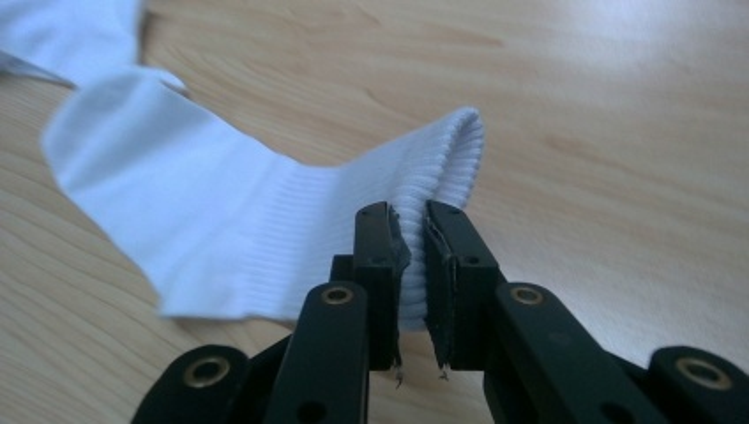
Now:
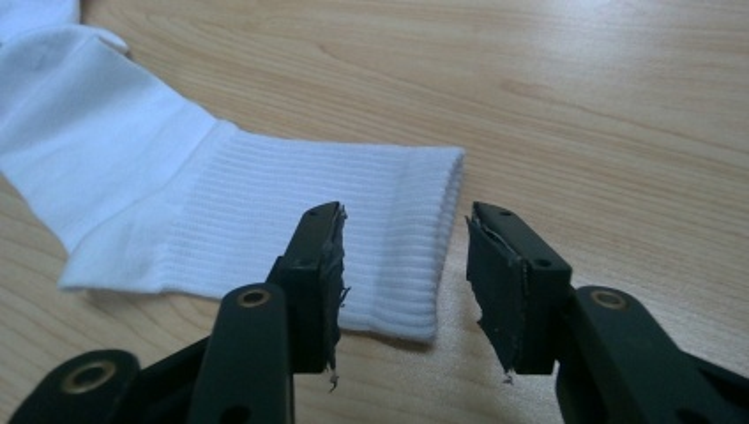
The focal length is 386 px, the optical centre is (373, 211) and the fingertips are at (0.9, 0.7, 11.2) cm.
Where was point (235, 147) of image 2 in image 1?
[296, 181]
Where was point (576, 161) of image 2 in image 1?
[617, 223]
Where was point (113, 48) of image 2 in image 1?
[173, 90]
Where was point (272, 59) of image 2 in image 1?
[323, 101]
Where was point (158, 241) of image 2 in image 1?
[236, 271]
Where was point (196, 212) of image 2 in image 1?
[267, 244]
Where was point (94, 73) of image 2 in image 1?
[158, 113]
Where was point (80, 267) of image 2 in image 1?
[176, 298]
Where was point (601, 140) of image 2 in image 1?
[640, 202]
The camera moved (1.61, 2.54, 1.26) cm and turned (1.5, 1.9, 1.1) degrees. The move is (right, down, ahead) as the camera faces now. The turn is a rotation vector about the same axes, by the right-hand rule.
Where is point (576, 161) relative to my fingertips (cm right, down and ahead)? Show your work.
Match in image 1: (617, 223)
Lens distortion: small
With the camera's turn undone = (617, 223) rotated by (-1.5, -1.9, -1.1) degrees = (600, 228)
Shift in y = 228 - 161 = 67 px
Pixels from centre = 228 - 211 = 17 px
Depth = (focal length × move down - pixels from centre × move ahead) / shift = (386 × 2.54 - 17 × 1.26) / 67 = (980.44 - 21.42) / 67 = 959.02 / 67 = 14.3 cm
Right of the camera = (x - centre x) × depth / focal length = (576 - 373) × 14.3 / 386 = 7.5 cm
Down from the camera = (y - centre y) × depth / focal length = (161 - 211) × 14.3 / 386 = -1.9 cm
Offset = (right, down, depth) - fingertips = (7.5, -1.9, 14.3) - (0.9, 0.7, 11.2) = (6.6, -2.6, 3.1) cm
Between the fingers? no
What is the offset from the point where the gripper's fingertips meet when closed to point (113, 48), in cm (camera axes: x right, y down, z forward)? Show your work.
Match in image 1: (173, 90)
Lens distortion: small
With the camera's turn undone = (173, 90) rotated by (-1.5, -1.9, -1.1) degrees = (156, 103)
Shift in y = 103 - 48 = 55 px
Pixels from centre = 103 - 211 = -108 px
Depth = (focal length × move down - pixels from centre × move ahead) / shift = (386 × 2.54 - (-108) × 1.26) / 55 = (980.44 - (-136.08)) / 55 = 1116.52 / 55 = 20.3 cm
Right of the camera ≈ -13.8 cm
Down from the camera ≈ -8.7 cm
Offset = (right, down, depth) - fingertips = (-13.8, -8.7, 20.3) - (0.9, 0.7, 11.2) = (-14.7, -9.4, 9.1) cm
Between the fingers? no
